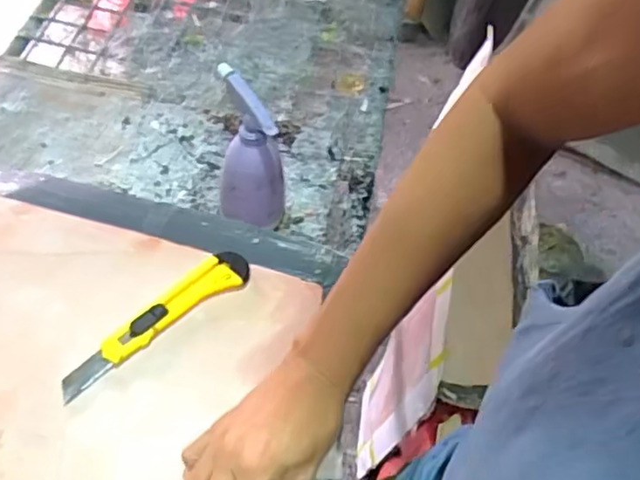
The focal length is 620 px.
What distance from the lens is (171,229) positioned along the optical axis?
1.894 ft

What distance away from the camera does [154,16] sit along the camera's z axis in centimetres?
98.6

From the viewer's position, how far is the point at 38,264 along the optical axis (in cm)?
53.8

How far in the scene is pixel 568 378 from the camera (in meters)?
0.269

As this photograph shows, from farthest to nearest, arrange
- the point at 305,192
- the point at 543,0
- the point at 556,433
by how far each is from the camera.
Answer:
the point at 543,0 > the point at 305,192 > the point at 556,433

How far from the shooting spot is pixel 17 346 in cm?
48.9

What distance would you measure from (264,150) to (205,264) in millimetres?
187

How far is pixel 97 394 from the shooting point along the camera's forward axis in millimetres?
467

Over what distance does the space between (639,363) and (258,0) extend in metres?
0.965

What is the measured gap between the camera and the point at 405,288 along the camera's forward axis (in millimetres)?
425

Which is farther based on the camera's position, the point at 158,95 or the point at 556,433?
the point at 158,95

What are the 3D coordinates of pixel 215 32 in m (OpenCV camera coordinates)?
(-0.172, -0.340, 1.004)

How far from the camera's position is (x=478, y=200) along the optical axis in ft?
1.349

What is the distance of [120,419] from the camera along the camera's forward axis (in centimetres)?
46.2

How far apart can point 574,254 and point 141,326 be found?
129.7 centimetres

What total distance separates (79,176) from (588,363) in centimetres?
70.1

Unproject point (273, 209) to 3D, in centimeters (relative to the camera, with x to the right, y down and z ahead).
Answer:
(-5.7, -3.8, 75.5)

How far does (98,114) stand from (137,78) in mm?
92

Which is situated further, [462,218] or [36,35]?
[36,35]

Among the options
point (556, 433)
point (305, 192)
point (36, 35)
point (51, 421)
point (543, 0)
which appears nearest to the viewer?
point (556, 433)

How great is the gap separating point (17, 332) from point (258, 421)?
23.1cm

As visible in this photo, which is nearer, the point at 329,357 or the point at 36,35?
the point at 329,357

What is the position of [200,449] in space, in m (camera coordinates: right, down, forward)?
(-0.083, 0.143, 0.426)
